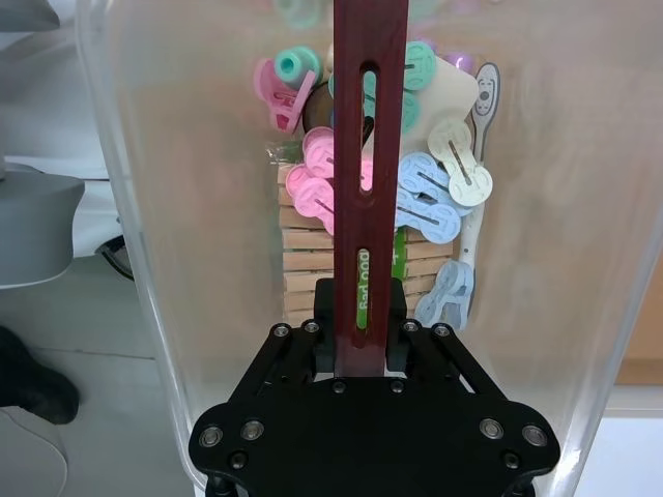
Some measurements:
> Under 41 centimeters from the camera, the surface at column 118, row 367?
Nope
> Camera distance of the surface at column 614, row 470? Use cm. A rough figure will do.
39 centimeters
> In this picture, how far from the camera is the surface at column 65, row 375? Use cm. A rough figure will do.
103 centimeters
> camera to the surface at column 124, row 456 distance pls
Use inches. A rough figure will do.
43 inches
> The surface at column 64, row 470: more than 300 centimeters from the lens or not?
Nope
